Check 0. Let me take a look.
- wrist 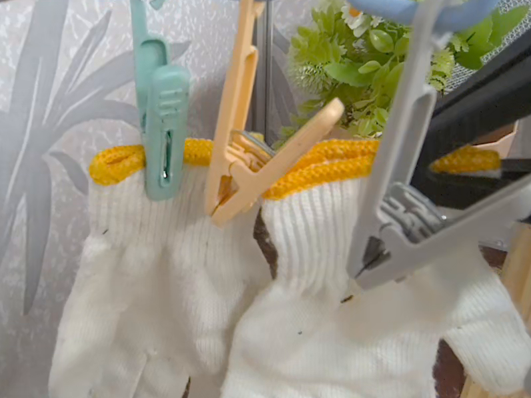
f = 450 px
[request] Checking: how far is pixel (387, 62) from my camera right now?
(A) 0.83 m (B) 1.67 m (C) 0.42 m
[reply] C
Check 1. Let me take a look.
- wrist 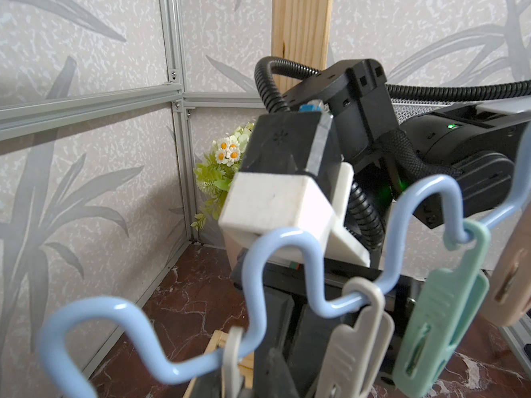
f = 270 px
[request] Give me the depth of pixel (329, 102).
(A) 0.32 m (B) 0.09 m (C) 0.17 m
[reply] C
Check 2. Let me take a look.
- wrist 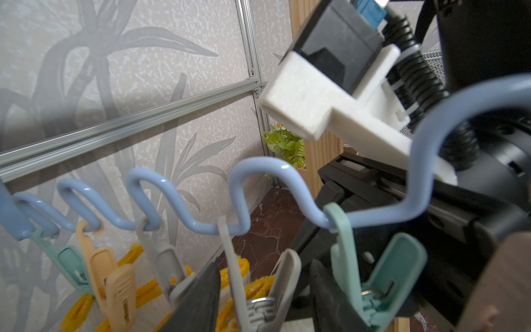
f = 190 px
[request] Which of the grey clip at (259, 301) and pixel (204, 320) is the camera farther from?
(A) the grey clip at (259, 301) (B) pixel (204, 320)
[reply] A
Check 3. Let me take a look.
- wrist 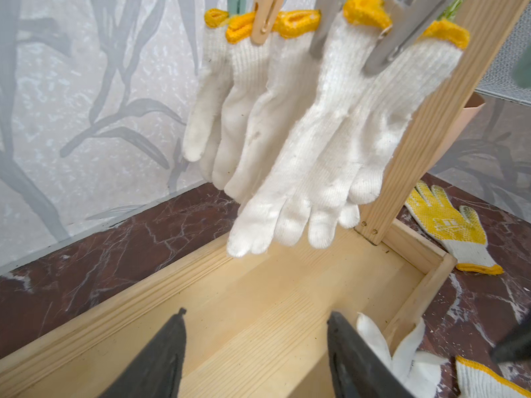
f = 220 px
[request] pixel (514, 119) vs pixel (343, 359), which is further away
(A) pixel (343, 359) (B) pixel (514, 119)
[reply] B
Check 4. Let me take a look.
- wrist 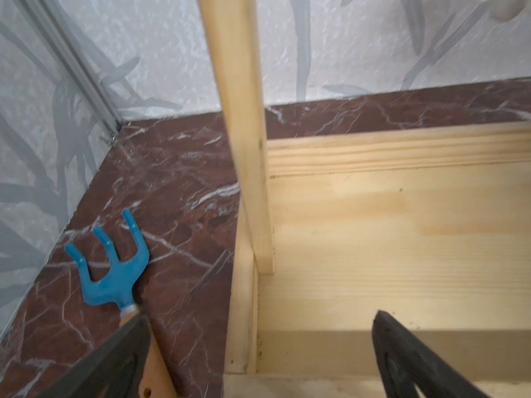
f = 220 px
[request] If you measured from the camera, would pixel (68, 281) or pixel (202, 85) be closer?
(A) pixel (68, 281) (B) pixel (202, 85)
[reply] A
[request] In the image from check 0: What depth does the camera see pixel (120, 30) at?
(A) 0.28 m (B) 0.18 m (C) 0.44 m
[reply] C
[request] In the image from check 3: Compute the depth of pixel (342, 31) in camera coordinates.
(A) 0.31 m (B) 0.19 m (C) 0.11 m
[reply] C
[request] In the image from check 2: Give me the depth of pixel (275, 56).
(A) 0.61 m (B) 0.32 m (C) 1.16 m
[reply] A
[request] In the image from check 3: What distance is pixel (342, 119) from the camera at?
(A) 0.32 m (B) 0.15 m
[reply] B
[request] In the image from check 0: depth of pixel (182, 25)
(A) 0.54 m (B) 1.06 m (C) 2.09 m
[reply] A
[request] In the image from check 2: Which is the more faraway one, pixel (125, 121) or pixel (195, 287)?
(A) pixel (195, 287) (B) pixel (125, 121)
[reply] B
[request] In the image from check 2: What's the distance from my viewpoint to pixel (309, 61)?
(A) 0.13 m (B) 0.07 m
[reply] B
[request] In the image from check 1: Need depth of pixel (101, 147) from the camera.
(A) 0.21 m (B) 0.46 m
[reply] B
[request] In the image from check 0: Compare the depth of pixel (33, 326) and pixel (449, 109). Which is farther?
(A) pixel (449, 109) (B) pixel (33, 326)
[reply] B
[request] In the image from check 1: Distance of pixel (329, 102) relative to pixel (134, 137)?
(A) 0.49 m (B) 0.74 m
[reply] A
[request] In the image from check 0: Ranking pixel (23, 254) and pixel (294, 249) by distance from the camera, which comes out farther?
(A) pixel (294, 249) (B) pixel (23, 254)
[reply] B
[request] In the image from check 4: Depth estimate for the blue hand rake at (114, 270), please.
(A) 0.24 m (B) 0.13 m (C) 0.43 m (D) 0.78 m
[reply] A
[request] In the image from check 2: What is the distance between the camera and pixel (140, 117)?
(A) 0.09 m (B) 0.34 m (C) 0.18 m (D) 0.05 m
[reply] B
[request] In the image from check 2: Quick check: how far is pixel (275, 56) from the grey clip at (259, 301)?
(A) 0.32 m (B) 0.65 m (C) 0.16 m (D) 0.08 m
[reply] B
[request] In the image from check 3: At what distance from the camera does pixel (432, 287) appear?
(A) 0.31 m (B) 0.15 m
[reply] A
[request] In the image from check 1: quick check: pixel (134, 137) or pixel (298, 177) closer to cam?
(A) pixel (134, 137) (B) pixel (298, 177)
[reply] B
